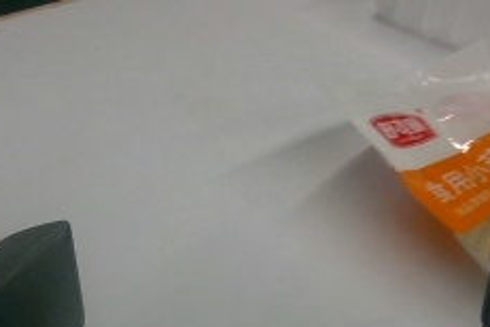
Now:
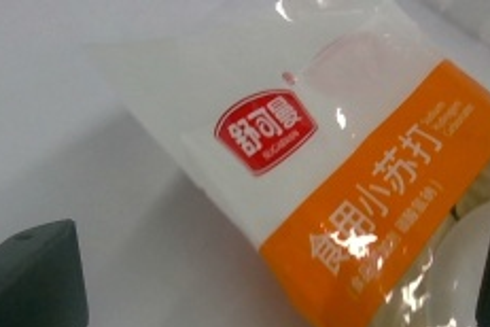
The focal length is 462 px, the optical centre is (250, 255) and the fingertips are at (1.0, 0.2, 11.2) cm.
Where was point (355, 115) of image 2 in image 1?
[466, 130]
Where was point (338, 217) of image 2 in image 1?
[448, 177]
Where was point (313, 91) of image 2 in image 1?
[436, 117]
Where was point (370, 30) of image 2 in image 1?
[482, 90]
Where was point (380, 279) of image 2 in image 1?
[478, 212]
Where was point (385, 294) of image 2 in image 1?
[481, 220]
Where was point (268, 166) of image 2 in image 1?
[402, 146]
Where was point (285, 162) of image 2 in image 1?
[413, 147]
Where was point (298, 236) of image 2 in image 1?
[420, 179]
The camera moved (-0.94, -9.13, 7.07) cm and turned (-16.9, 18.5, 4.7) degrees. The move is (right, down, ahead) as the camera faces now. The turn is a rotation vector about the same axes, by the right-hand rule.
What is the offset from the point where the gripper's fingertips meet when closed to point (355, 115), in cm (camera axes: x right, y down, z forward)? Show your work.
Same point in image 1: (466, 130)
Lens distortion: small
Corrected for the turn = (466, 130) rotated by (16.9, -18.5, -4.7) degrees = (302, -27)
Disparity in y = -27 − 115 = -142 px
Pixels from centre = -27 − 255 = -282 px
Depth = (focal length × move down − pixels from centre × move ahead) / disparity = (462 × (-9.13) − (-282) × 7.07) / (-142) = (-4218.06 − (-1993.74)) / (-142) = -2224.32 / (-142) = 15.7 cm
Right of the camera = (x − centre x) × depth / focal length = (355 − 250) × 15.7 / 462 = 3.6 cm
Down from the camera = (y − centre y) × depth / focal length = (115 − 255) × 15.7 / 462 = -4.8 cm
Offset = (right, down, depth) − fingertips = (3.6, -4.8, 15.7) − (1.0, 0.2, 11.2) = (2.6, -5.0, 4.5) cm
Between the fingers? no
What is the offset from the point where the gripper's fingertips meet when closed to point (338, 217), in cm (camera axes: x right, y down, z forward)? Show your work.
Same point in image 1: (448, 177)
Lens distortion: small
Corrected for the turn = (448, 177) rotated by (16.9, -18.5, -4.7) degrees = (285, 26)
Disparity in y = 26 − 217 = -191 px
Pixels from centre = 26 − 255 = -229 px
Depth = (focal length × move down − pixels from centre × move ahead) / disparity = (462 × (-9.13) − (-229) × 7.07) / (-191) = (-4218.06 − (-1619.03)) / (-191) = -2599.03 / (-191) = 13.6 cm
Right of the camera = (x − centre x) × depth / focal length = (338 − 250) × 13.6 / 462 = 2.6 cm
Down from the camera = (y − centre y) × depth / focal length = (217 − 255) × 13.6 / 462 = -1.1 cm
Offset = (right, down, depth) − fingertips = (2.6, -1.1, 13.6) − (1.0, 0.2, 11.2) = (1.6, -1.3, 2.4) cm
Between the fingers? no
